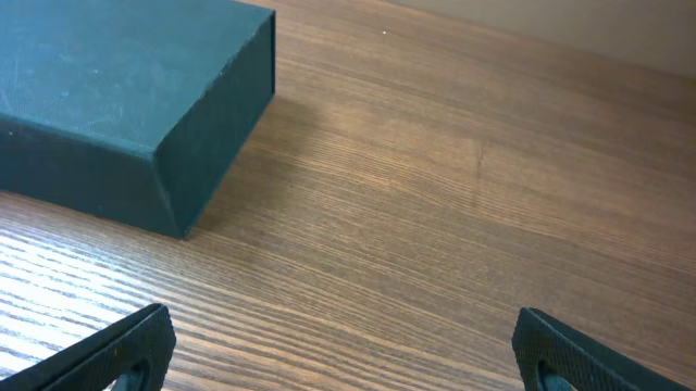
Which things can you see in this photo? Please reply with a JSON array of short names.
["dark teal box", "wooden surface", "two gripper fingers"]
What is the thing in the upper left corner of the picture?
A dark teal box
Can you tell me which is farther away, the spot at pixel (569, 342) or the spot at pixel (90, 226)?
the spot at pixel (90, 226)
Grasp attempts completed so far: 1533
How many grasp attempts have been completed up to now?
So far, 1533 grasp attempts have been completed.
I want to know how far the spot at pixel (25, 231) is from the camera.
223 mm
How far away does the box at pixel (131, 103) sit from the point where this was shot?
196 mm
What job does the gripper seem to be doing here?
It isn't clear, as the gripper is open over a wooden surface with nothing between its fingers and a box off to one side.
